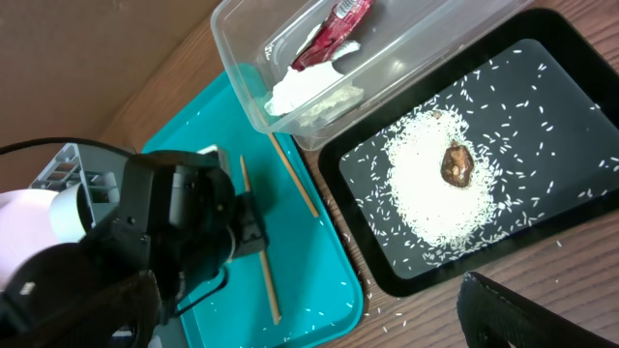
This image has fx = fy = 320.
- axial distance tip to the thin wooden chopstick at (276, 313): 23.0 centimetres
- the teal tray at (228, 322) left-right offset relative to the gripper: Left by 11.7 centimetres
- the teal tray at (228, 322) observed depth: 46.0 centimetres
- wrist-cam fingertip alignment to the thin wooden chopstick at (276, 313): Left by 4.3 centimetres, down by 27.4 centimetres
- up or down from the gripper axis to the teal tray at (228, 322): Down
